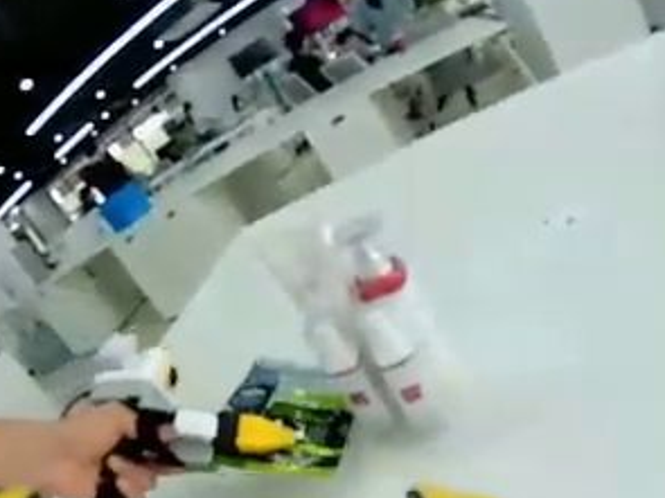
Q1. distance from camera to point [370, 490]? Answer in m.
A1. 0.33m

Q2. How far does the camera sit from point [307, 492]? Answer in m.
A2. 0.35m

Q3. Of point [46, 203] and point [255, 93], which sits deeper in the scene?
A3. point [255, 93]

